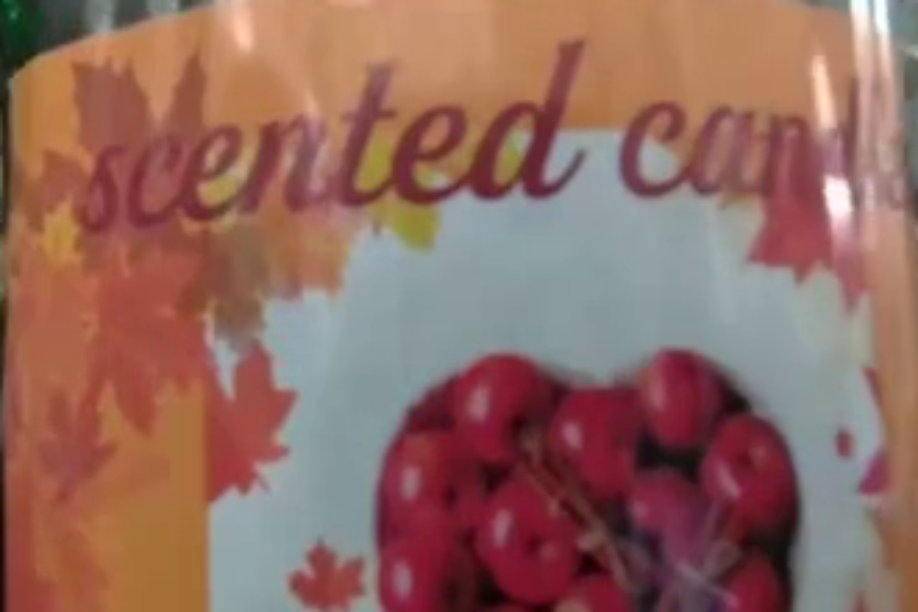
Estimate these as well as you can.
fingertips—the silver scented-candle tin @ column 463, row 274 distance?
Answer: 51 mm
